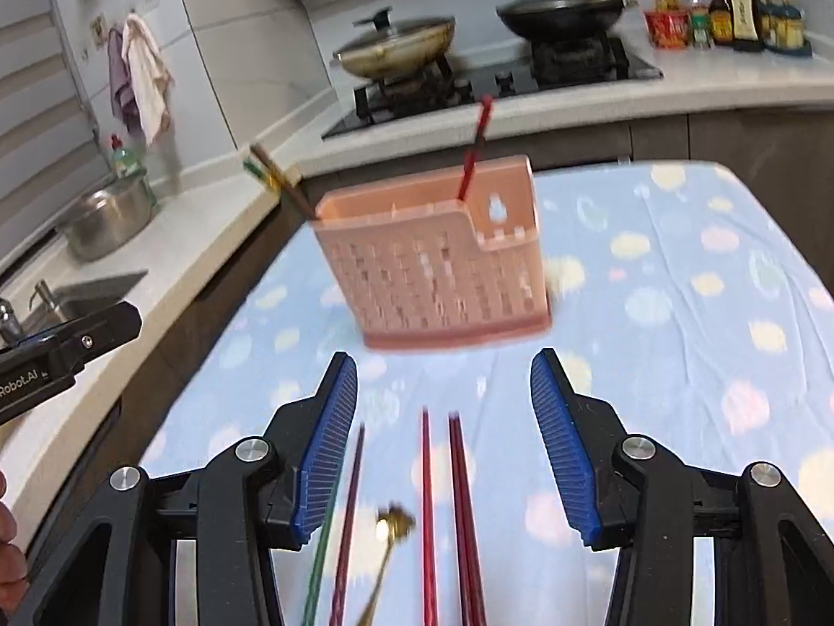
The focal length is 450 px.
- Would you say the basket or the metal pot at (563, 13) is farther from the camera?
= metal pot
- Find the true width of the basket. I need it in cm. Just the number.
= 17.7
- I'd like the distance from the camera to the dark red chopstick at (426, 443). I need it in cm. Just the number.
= 32.3
